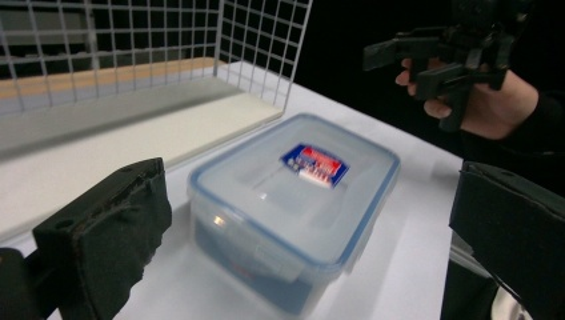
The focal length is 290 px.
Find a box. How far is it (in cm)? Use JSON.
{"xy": [293, 194], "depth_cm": 21.1}
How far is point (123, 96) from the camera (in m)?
0.382
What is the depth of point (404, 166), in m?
0.430
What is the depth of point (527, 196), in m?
0.067
